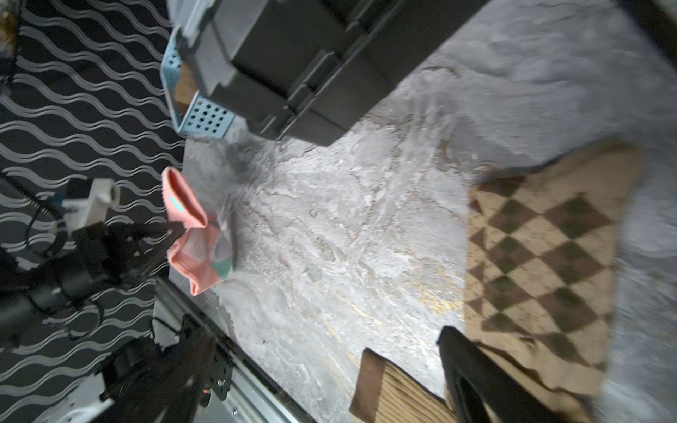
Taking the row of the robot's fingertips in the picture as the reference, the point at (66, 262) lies above it.
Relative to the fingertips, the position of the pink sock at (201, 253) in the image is higher.
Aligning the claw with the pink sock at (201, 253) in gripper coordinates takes 19.5 cm to the left and 12.9 cm down.
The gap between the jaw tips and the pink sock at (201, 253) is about 32.7 cm.
